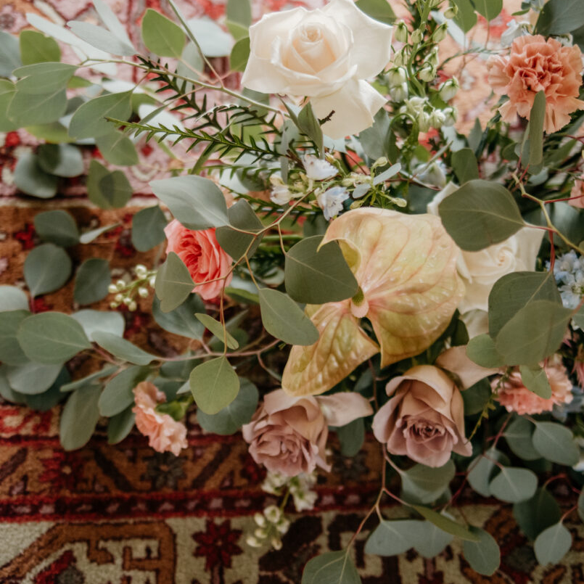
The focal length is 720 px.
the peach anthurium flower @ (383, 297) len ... 122 millimeters
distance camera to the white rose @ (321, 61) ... 384 millimeters
